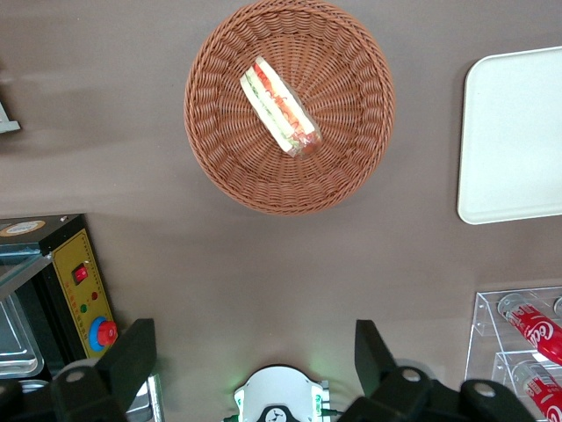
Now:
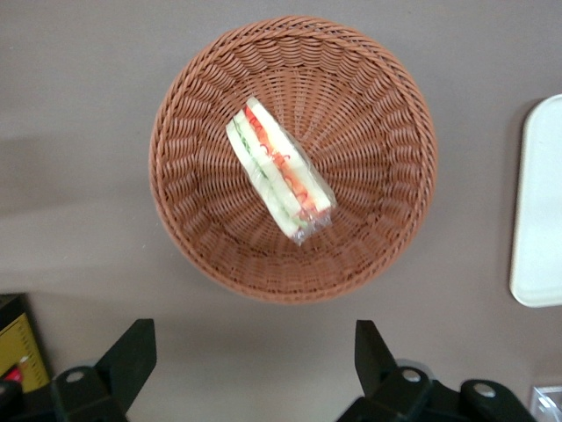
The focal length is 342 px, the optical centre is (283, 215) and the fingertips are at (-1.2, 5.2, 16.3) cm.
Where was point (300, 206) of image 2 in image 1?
[293, 131]
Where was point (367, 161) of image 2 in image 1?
[345, 107]
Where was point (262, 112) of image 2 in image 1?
[266, 67]
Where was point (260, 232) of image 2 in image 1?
[265, 163]
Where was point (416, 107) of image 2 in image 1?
[379, 64]
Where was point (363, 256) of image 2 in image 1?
[342, 179]
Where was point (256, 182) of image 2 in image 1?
[263, 117]
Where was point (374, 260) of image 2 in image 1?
[350, 182]
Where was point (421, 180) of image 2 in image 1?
[383, 120]
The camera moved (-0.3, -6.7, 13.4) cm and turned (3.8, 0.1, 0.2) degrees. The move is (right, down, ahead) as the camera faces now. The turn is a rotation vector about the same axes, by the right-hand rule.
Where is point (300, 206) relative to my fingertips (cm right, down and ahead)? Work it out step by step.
In image 1: (293, 131)
Lens distortion: small
With the camera's turn undone = (293, 131) rotated by (-3.8, -0.1, -0.2) degrees = (292, 155)
Parallax in y = 155 - 206 = -51 px
Pixels from centre = 155 - 215 = -60 px
Depth = (focal length * move down - pixels from centre * move ahead) / parallax = (342 * (-6.7) - (-60) * 13.4) / (-51) = (-2291.4 - (-804)) / (-51) = -1487.4 / (-51) = 29.2 cm
Right of the camera = (x - centre x) * depth / focal length = (300 - 283) * 29.2 / 342 = 1.5 cm
Down from the camera = (y - centre y) * depth / focal length = (206 - 215) * 29.2 / 342 = -0.8 cm
Offset = (right, down, depth) - fingertips = (1.5, -0.8, 29.2) - (-1.2, 5.2, 16.3) = (2.7, -6.0, 12.9) cm
Between the fingers? no
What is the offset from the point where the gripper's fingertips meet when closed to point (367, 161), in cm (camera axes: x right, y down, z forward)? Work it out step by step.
In image 1: (345, 107)
Lens distortion: small
With the camera's turn undone = (345, 107) rotated by (-3.8, -0.1, -0.2) degrees = (343, 131)
Parallax in y = 131 - 161 = -30 px
Pixels from centre = 131 - 215 = -84 px
Depth = (focal length * move down - pixels from centre * move ahead) / parallax = (342 * (-6.7) - (-84) * 13.4) / (-30) = (-2291.4 - (-1125.6)) / (-30) = -1165.8 / (-30) = 38.9 cm
Right of the camera = (x - centre x) * depth / focal length = (367 - 283) * 38.9 / 342 = 9.6 cm
Down from the camera = (y - centre y) * depth / focal length = (161 - 215) * 38.9 / 342 = -6.1 cm
Offset = (right, down, depth) - fingertips = (9.6, -6.1, 38.9) - (-1.2, 5.2, 16.3) = (10.8, -11.3, 22.6) cm
Between the fingers? no
